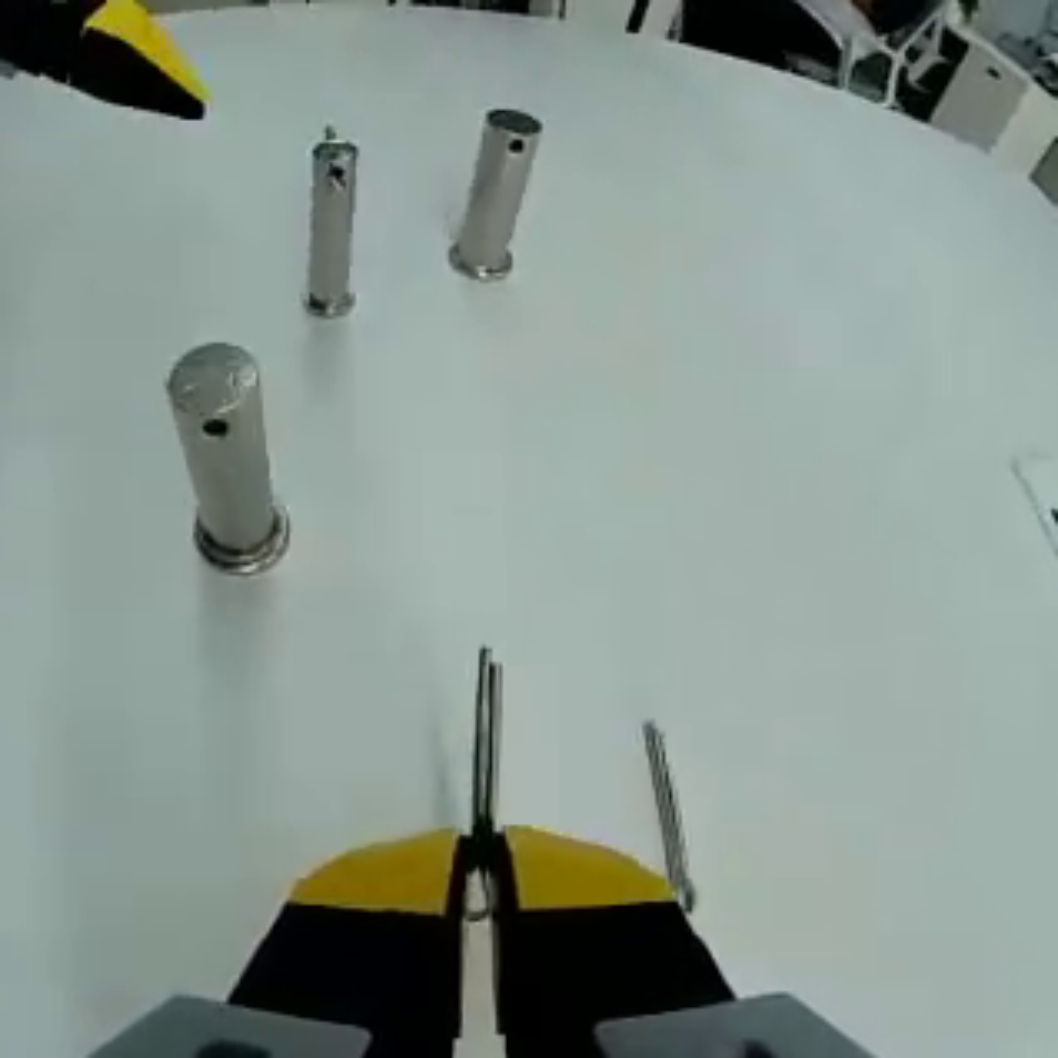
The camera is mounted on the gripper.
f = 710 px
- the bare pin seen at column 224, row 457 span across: 0.02 m
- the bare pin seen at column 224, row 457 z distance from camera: 0.15 m
